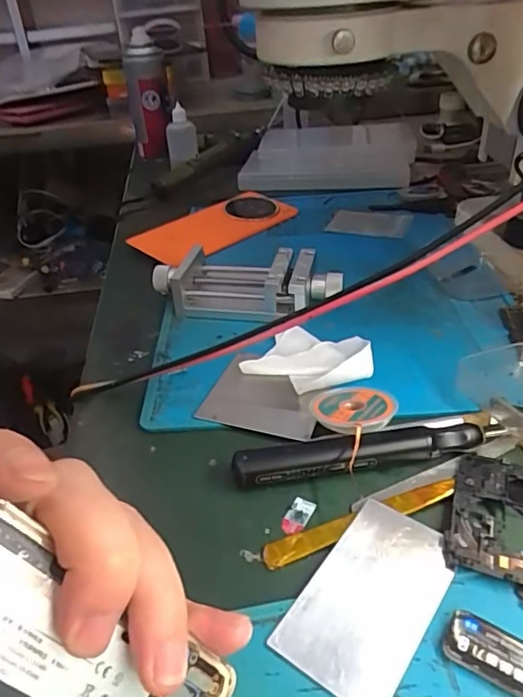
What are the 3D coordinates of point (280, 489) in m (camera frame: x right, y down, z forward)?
(0.009, 0.068, 0.263)

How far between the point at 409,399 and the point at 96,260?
2.692ft

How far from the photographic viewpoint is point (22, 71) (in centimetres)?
104.7

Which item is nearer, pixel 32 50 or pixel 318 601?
pixel 318 601

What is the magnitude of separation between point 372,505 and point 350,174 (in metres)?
0.436

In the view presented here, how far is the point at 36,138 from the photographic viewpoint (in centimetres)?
82.1

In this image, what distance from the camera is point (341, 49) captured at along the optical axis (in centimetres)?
30.1

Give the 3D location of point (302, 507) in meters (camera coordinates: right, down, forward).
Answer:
(0.019, 0.074, 0.255)

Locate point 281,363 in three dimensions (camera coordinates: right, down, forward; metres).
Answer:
(0.012, 0.009, 0.338)

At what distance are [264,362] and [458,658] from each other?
0.189 meters

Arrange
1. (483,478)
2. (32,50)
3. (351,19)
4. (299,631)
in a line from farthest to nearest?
(32,50) → (351,19) → (483,478) → (299,631)

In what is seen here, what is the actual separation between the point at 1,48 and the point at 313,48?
3.456 feet

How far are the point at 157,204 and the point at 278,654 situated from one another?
47.8 cm

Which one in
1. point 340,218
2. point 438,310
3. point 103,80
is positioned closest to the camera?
point 438,310

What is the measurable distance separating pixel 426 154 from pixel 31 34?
34.09 inches

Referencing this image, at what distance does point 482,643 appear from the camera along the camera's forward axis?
19.3cm

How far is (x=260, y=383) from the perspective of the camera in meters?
0.328

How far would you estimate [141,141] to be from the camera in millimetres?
721

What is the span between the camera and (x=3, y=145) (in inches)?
31.64

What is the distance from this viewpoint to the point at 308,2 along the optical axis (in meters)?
0.286

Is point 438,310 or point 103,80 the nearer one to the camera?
point 438,310

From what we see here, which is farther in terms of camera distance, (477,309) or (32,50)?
(32,50)

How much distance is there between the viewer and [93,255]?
40.84 inches
